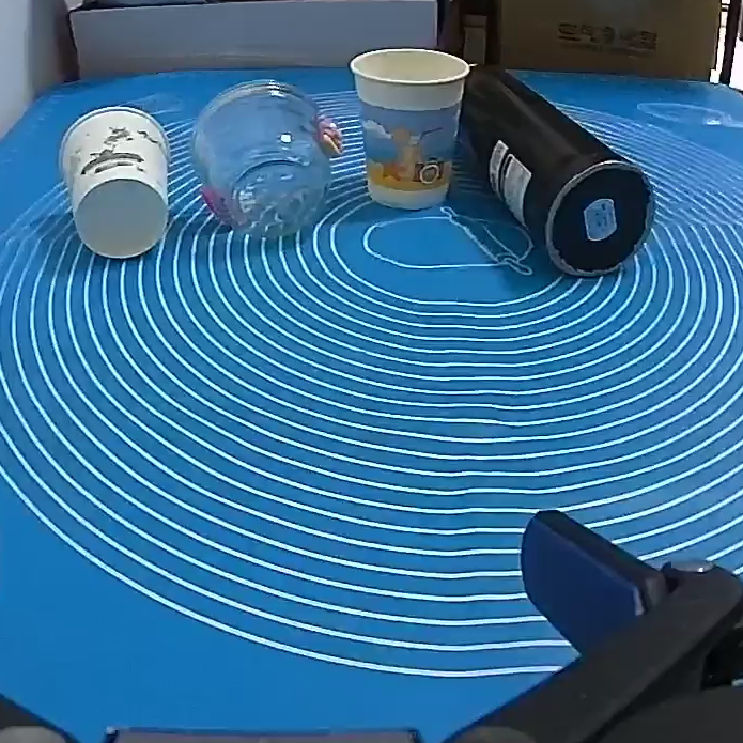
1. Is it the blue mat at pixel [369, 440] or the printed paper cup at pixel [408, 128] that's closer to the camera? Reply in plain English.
Looking at the blue mat at pixel [369, 440] and the printed paper cup at pixel [408, 128], what sits nearer the lens is the blue mat.
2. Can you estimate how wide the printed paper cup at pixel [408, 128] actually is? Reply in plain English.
The breadth of the printed paper cup at pixel [408, 128] is about 0.055 metres.
